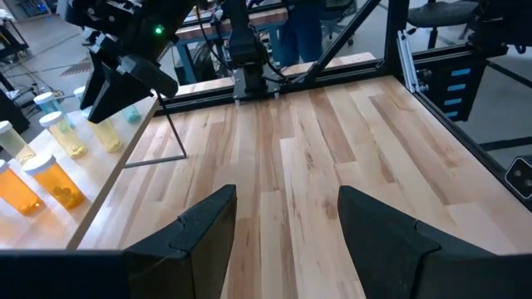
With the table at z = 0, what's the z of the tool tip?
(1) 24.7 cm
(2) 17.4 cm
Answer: 1
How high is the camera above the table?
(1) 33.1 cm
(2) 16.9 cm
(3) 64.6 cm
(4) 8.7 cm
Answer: 1
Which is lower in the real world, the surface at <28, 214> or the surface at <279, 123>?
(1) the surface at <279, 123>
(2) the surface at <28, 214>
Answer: 1
